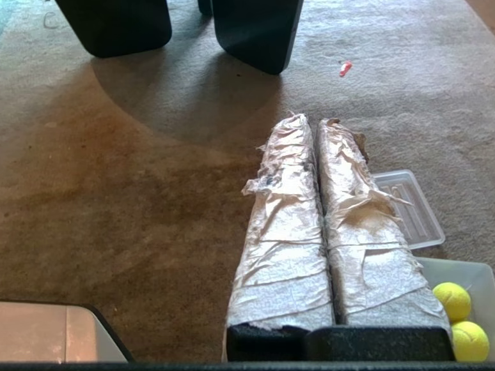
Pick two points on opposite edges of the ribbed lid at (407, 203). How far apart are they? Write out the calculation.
Actual size ≈ 18.7 cm
Endpoints: (391, 171), (430, 246)
Size in the image = sqrt((430 - 391)^2 + (246 - 171)^2) = 85 px
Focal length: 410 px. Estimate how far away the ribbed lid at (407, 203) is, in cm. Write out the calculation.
Depth = focal length * actual size / size in the image = 410 * 18.7 / 85 = 90.2 cm
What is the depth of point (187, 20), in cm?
132.1
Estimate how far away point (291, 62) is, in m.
1.190
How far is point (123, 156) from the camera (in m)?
0.947
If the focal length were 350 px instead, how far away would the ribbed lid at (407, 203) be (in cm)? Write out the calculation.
Depth = focal length * actual size / size in the image = 350 * 18.7 / 85 = 77.0 cm
